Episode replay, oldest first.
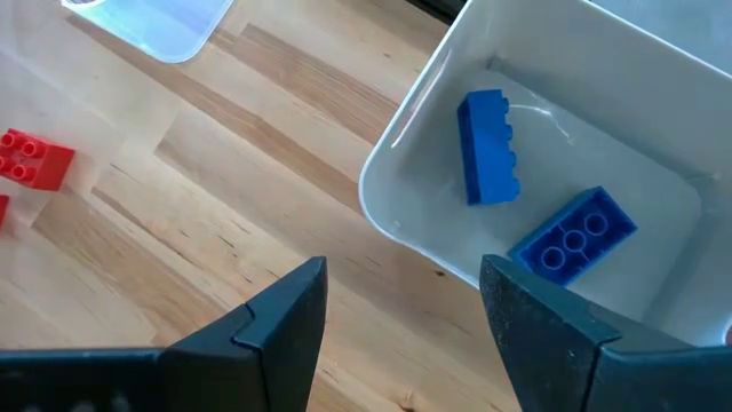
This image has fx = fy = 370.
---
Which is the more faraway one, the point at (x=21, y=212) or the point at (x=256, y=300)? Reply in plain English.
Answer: Given the point at (x=21, y=212) and the point at (x=256, y=300), the farther one from the lens is the point at (x=21, y=212).
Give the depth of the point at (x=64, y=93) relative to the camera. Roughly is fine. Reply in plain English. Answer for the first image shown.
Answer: Judging by eye, the point at (x=64, y=93) is 26 cm from the camera.
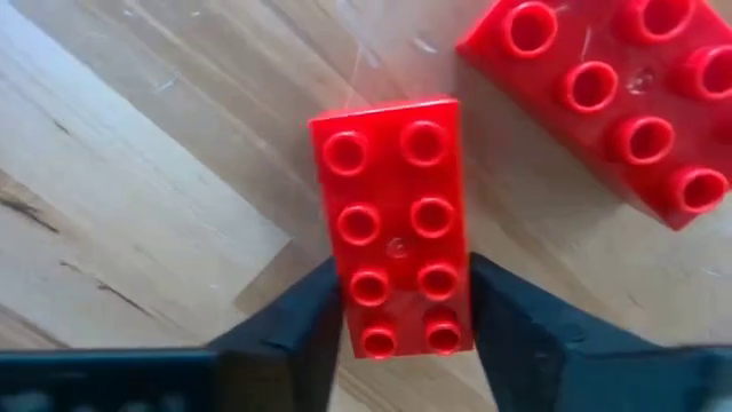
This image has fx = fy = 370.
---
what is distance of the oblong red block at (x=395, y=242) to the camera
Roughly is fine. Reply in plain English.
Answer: The oblong red block at (x=395, y=242) lies at roughly 8 cm from the camera.
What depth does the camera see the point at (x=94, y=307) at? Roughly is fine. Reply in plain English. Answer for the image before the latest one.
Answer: The picture puts the point at (x=94, y=307) at a depth of 25 cm.
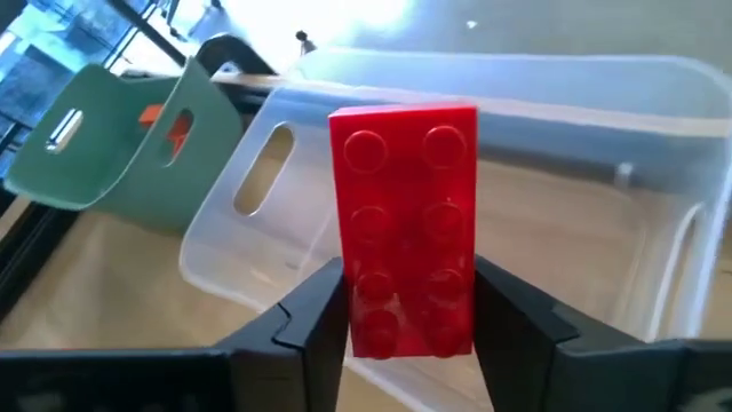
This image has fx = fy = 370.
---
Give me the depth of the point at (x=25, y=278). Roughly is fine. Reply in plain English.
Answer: From the lens, the point at (x=25, y=278) is about 39 cm away.
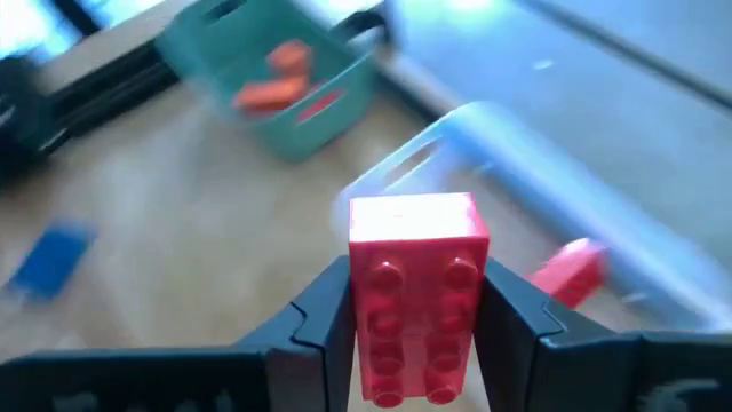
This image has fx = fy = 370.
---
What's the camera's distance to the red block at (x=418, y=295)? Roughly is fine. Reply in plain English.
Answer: The red block at (x=418, y=295) sits 9 cm from the camera.
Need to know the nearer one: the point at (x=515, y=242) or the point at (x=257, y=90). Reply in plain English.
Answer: Of the point at (x=515, y=242) and the point at (x=257, y=90), the one in front from the camera's view is the point at (x=515, y=242).
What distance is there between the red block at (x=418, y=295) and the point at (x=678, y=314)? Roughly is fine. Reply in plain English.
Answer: From the red block at (x=418, y=295) to the point at (x=678, y=314) it is 26 cm.
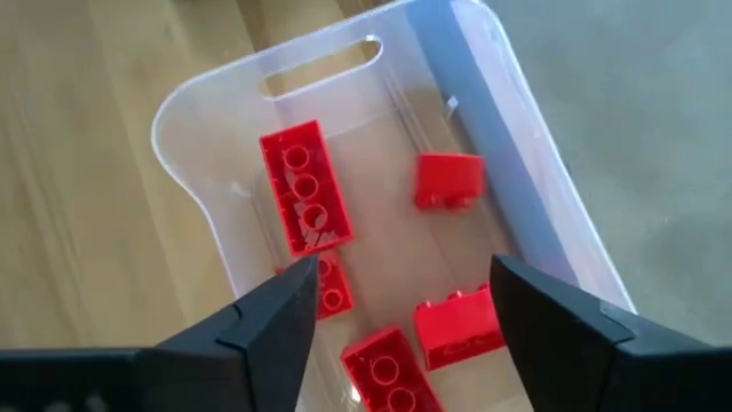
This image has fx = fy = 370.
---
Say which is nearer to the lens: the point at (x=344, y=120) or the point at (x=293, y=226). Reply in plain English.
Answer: The nearer to the camera, of the point at (x=344, y=120) and the point at (x=293, y=226), is the point at (x=293, y=226).
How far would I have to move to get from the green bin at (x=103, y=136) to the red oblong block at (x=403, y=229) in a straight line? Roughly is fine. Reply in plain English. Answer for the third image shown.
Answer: The green bin at (x=103, y=136) and the red oblong block at (x=403, y=229) are 42 cm apart.
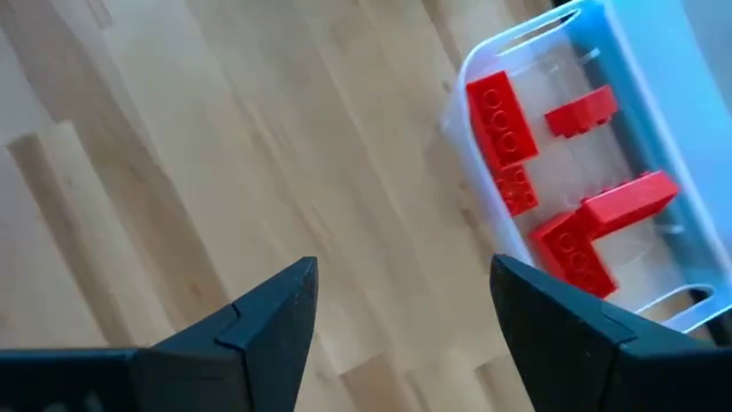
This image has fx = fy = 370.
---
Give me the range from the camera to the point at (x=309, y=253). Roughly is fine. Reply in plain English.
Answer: The depth of the point at (x=309, y=253) is 27 cm.
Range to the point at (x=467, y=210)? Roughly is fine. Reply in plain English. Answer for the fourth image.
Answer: The z-distance from the camera to the point at (x=467, y=210) is 9 cm.
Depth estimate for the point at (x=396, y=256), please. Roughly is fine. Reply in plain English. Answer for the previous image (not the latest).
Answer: Relative to the camera, the point at (x=396, y=256) sits at a depth of 20 cm.
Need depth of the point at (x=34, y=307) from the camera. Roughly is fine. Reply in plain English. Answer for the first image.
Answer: The camera is separated from the point at (x=34, y=307) by 25 cm.
